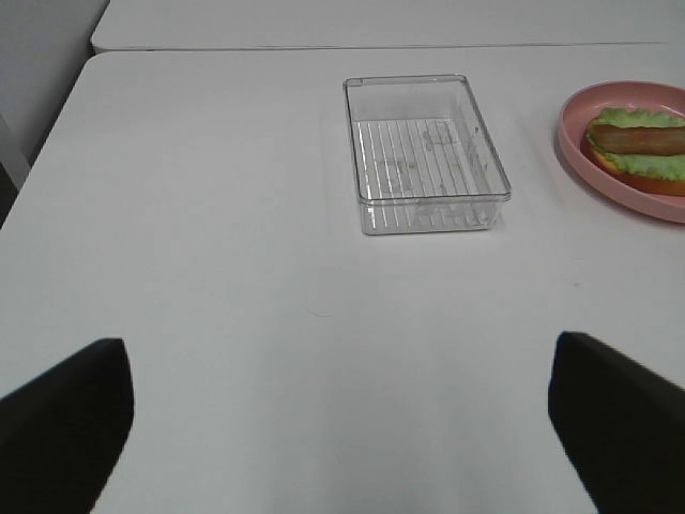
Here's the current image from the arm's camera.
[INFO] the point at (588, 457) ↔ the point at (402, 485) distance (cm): 25.5
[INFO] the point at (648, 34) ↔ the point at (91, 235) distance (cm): 74.3
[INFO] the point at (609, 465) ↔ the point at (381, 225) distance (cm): 38.2
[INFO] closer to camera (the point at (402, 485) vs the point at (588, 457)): point at (588, 457)
